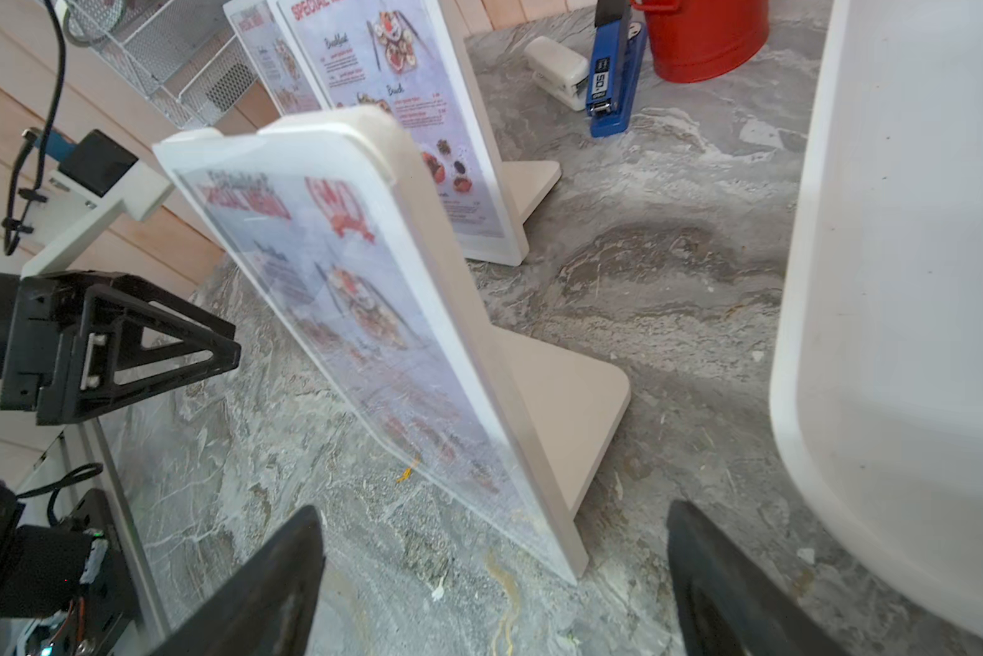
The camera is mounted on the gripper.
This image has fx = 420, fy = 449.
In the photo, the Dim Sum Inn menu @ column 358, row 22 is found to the left of the gripper.
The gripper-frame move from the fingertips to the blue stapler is 10.5 cm right, 10.7 cm up and 36.5 cm forward.
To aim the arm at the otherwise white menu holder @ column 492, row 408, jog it 0.3 cm left and 0.0 cm up.
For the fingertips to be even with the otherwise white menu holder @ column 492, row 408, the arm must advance 3.7 cm.
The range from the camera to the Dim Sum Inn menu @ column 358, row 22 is 27.4 cm.
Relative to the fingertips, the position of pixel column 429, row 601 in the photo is lower.
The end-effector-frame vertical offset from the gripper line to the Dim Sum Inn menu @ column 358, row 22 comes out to 11.3 cm up.
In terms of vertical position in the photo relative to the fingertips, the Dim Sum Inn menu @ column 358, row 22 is further up.
